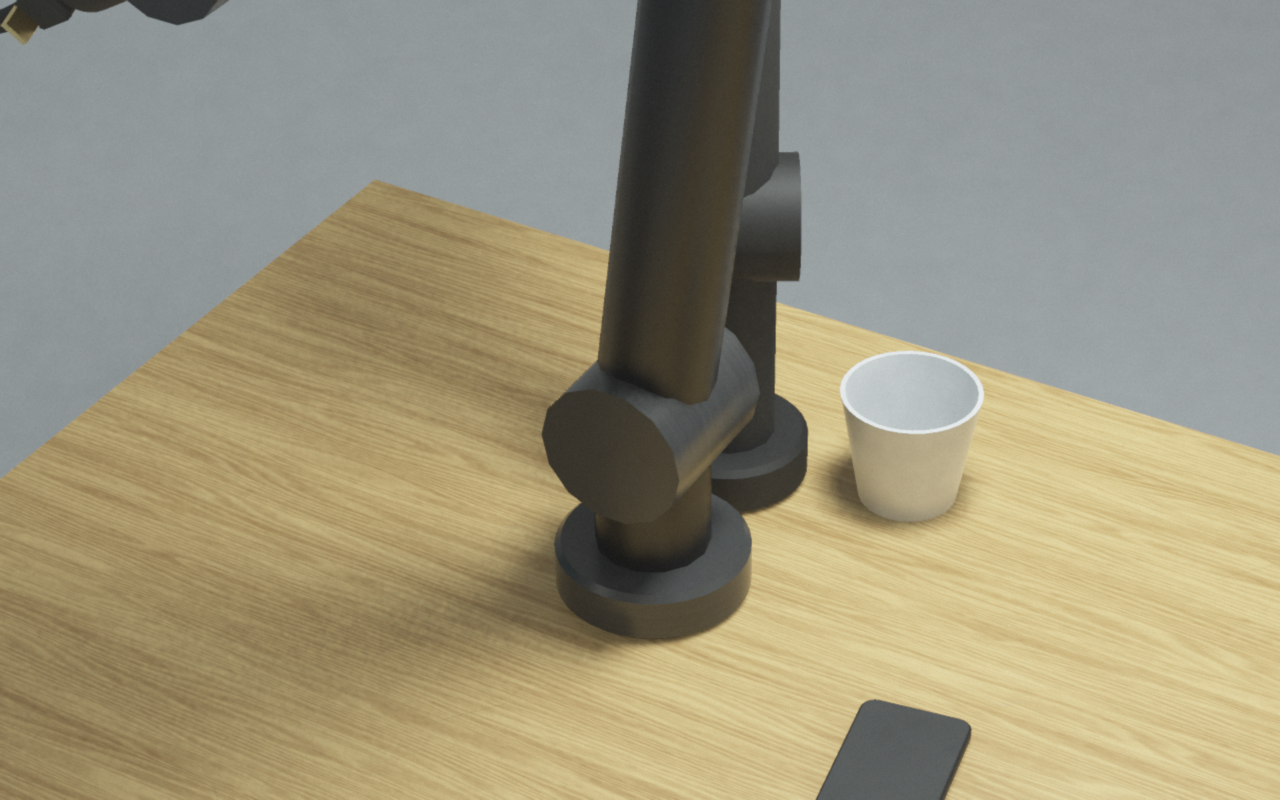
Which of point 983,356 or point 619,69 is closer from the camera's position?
point 983,356

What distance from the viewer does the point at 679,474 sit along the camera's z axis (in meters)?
1.774

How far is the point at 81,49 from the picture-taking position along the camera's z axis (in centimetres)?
400.1

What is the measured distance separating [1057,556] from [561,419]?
0.348m

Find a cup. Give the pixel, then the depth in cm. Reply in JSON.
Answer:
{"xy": [922, 408], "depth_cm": 198.1}

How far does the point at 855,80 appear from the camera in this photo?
153.84 inches

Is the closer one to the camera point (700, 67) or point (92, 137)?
point (700, 67)

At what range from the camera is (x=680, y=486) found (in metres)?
1.784

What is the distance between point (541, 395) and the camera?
81.60 inches

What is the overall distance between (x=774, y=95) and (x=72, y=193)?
2028 millimetres

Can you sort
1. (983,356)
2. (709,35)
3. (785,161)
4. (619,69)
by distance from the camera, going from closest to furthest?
(709,35), (785,161), (983,356), (619,69)

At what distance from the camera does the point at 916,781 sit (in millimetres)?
1738

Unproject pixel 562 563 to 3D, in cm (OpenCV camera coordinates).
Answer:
(-4.8, 10.2, 186.9)

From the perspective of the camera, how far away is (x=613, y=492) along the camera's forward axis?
180.8 cm

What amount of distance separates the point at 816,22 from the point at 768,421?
2.148m

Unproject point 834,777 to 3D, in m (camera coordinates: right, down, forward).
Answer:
(0.113, 0.219, 1.742)

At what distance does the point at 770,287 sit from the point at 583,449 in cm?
18.2

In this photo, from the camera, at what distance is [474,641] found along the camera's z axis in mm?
1858
